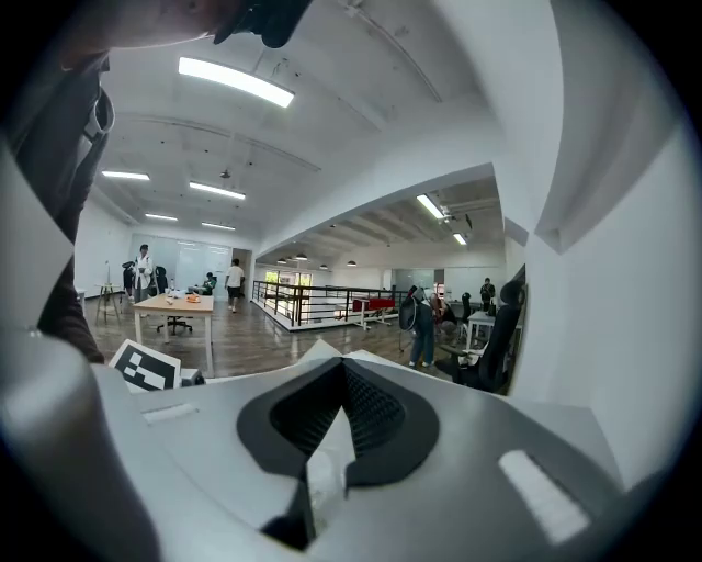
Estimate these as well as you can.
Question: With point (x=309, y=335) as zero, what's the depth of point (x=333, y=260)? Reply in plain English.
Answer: Point (x=333, y=260) is farther by 2.78 metres.

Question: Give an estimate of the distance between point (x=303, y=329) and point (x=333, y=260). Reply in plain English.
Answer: It comes to 3.14 metres.

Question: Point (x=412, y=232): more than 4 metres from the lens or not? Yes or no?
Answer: yes

